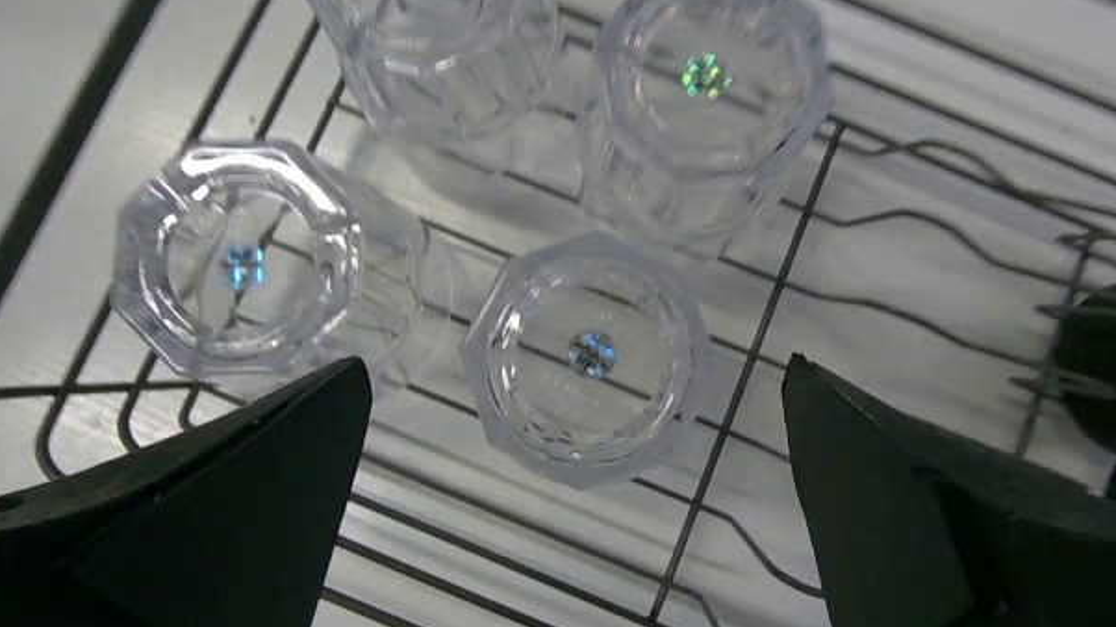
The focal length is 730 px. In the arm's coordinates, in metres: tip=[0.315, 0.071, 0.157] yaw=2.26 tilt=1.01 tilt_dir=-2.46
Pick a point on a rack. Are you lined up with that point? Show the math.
Rack: pixel (668, 581)
Going straight down, the gripper lands at: (585, 382)
Gap right in the picture ≈ 0.032 m
Gap up in the picture ≈ -0.078 m
Picture right, in the arm's axes = (cos(yaw), sin(yaw)) = (cos(2.26), sin(2.26)) = (-0.636, 0.772)
Picture up, in the arm's axes = (-sin(yaw), cos(yaw)) = (-0.772, -0.636)
Move = gap right × picture right + gap up × picture up = 0.032 × (-0.636, 0.772) + (-0.078) × (-0.772, -0.636) = (0.040, 0.074) m
Target = tip + move = (0.315, 0.071) + (0.040, 0.074) = (0.355, 0.145) m
Length of the move = √(0.040² + 0.074²) = 0.084 m
Lined up (within 0.02 m)? 0.084 ≥ 0.02, so no
